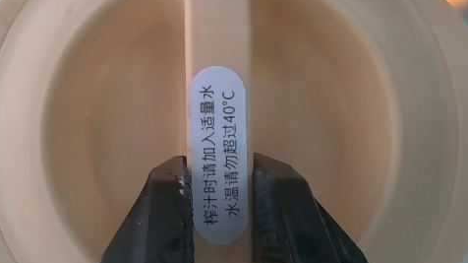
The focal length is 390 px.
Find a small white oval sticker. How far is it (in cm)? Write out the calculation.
Position in the image: (217, 91)
Endpoints: (215, 66), (222, 243)
Size in the image = √((222 − 215)² + (243 − 66)²) = 177 px
Actual size ≈ 4.1 cm
Distance = focal length × actual size ÷ size in the image = 390 × 4.1 ÷ 177 = 9.0 cm
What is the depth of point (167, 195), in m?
0.076
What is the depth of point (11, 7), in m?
0.105
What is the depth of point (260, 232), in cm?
8.2
